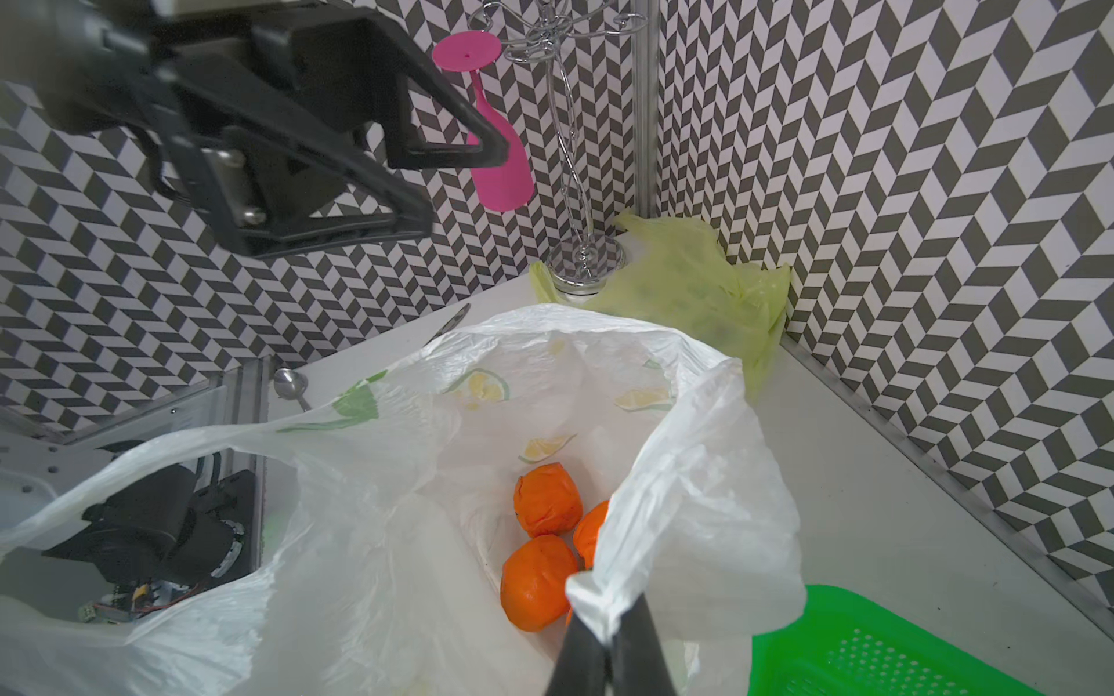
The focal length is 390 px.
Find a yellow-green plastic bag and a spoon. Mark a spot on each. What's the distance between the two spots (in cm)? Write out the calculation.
Yellow-green plastic bag: at (679, 288), depth ≈ 61.7 cm
Spoon: at (292, 383), depth ≈ 58.2 cm
Difference in the image plane ≈ 60.5 cm
Depth difference = 61.7 - 58.2 = 3.5 cm
Straight-line distance = √(difference in the image plane² + depth difference²) = √(60.5² + 3.5²) = 60.6 cm
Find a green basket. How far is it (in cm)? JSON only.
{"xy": [849, 651], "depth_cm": 29.3}
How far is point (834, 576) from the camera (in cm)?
38.4
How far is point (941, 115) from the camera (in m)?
0.316
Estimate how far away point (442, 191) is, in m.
0.599
